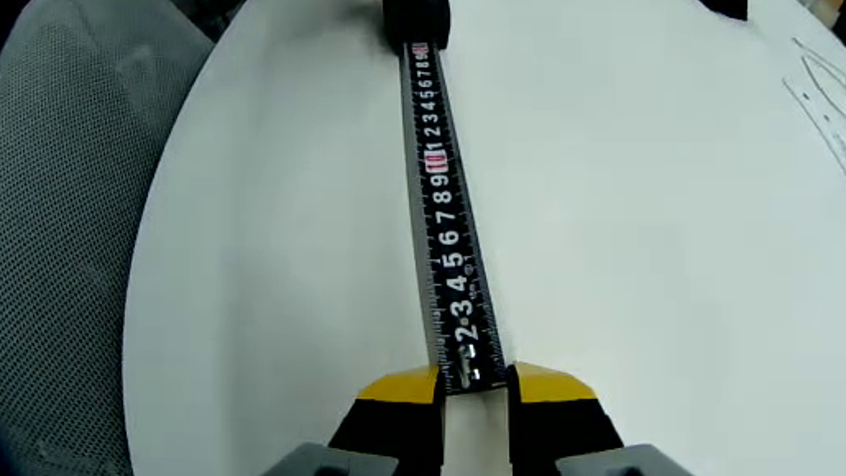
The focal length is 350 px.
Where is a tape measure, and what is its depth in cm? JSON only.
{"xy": [455, 292], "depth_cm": 13.3}
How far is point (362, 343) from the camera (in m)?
0.131
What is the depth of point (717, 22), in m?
0.289
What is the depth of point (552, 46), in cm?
23.2
